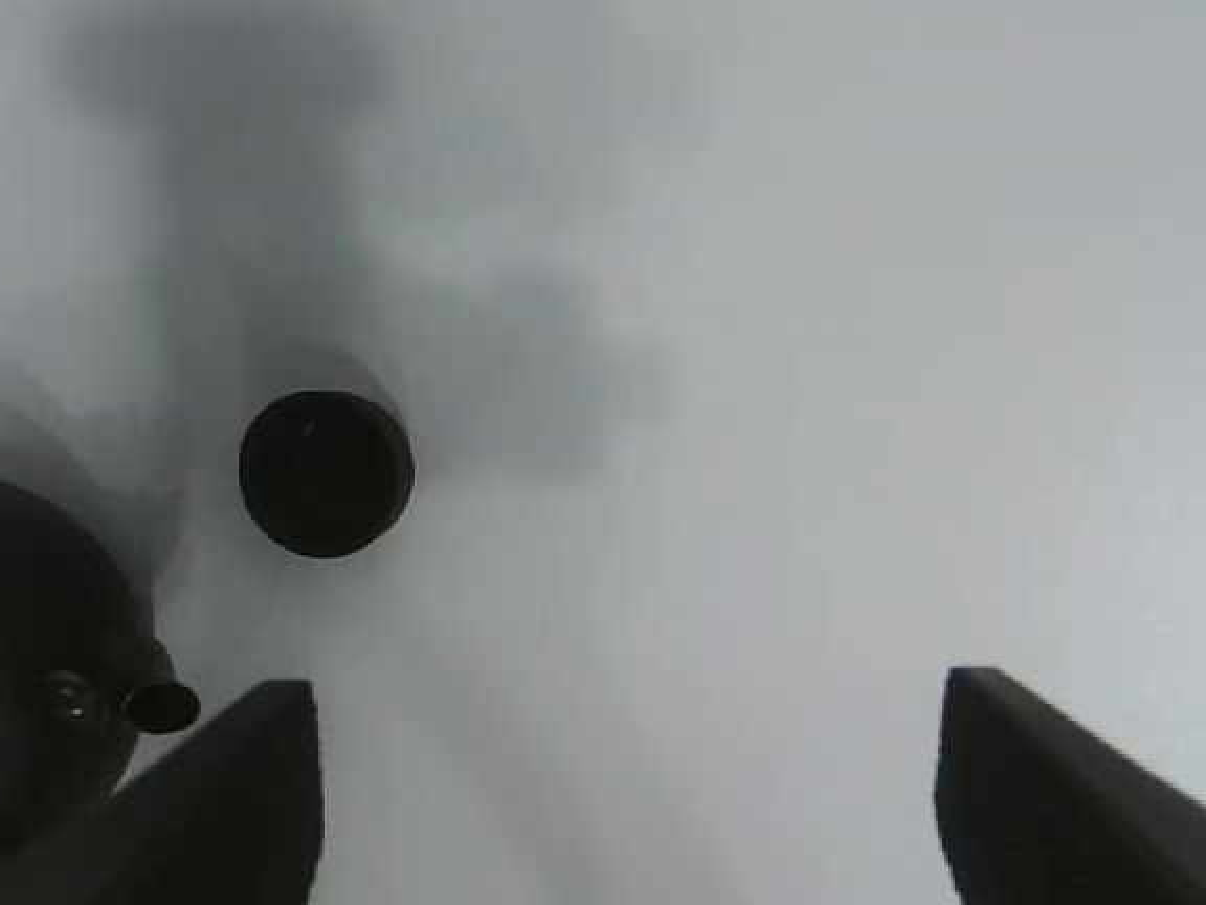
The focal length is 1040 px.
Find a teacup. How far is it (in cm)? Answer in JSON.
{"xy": [327, 476], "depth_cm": 31.3}
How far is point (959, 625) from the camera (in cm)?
31.1
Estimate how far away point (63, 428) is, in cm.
34.1
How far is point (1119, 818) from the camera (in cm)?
8.5
